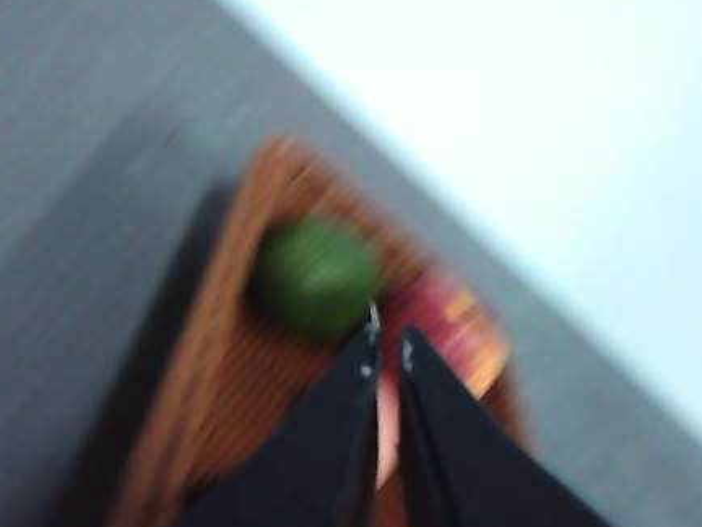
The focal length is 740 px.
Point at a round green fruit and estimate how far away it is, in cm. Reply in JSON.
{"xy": [316, 272], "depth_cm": 34.9}
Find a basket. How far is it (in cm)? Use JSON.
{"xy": [236, 378], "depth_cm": 31.4}
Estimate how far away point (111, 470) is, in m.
0.249
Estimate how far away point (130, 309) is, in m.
0.306
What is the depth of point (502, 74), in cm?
73.9
